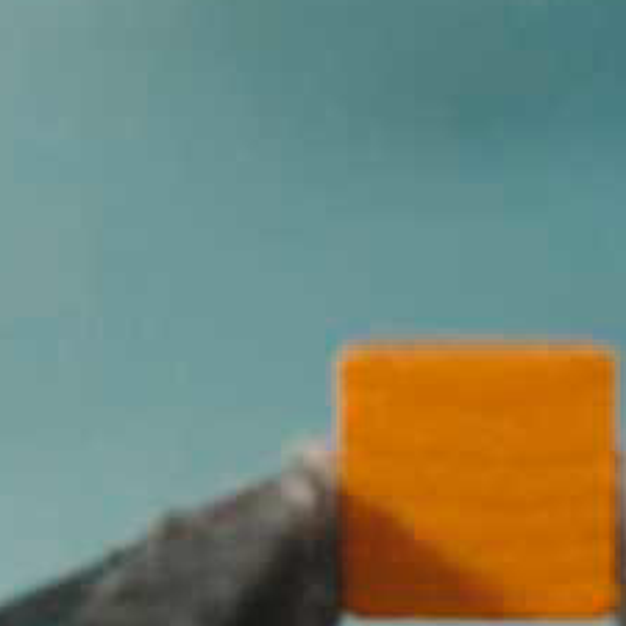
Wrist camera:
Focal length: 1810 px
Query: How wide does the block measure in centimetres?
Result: The estimated width of the block is 2.4 cm.
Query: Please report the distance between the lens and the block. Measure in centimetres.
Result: Seen from the camera, the block lies at a depth of 15.2 cm.
